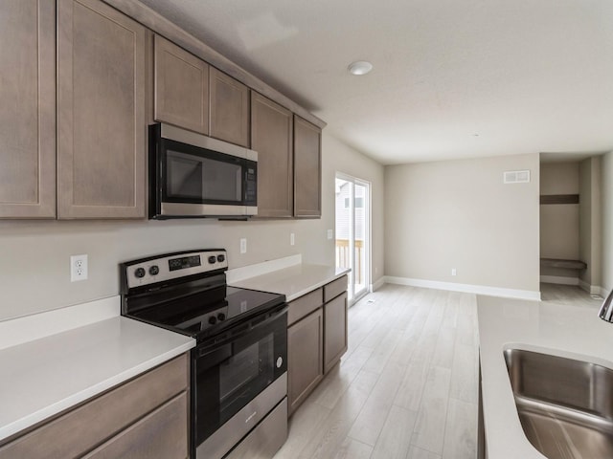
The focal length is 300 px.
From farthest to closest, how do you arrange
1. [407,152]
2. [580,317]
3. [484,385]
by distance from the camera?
1. [407,152]
2. [580,317]
3. [484,385]

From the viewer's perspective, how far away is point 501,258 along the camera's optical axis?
5242 millimetres

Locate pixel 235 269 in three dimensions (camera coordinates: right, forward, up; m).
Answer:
(-0.55, 2.34, -0.31)

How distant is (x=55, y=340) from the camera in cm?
127

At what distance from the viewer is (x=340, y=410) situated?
87.5 inches

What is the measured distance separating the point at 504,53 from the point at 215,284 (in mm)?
2441

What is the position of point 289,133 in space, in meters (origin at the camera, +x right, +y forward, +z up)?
(-0.14, 2.49, 0.80)

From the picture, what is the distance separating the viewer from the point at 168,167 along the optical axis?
1.49m

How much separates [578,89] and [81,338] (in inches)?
149

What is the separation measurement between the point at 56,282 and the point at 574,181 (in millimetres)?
7904

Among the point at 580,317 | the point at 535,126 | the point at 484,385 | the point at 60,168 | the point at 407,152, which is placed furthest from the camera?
the point at 407,152

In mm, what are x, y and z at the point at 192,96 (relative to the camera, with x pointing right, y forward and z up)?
(-615, 1634, 724)

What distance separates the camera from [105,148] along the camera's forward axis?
4.21 feet

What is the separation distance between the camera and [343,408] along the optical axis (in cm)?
224

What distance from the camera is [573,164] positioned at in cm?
591

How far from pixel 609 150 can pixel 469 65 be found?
4469 millimetres

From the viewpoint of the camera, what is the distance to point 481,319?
153cm

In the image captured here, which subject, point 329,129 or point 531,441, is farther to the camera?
point 329,129

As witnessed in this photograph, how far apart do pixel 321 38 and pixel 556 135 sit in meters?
3.79

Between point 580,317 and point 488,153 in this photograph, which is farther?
point 488,153

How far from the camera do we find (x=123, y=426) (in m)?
1.04

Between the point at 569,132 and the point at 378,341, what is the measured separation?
139 inches
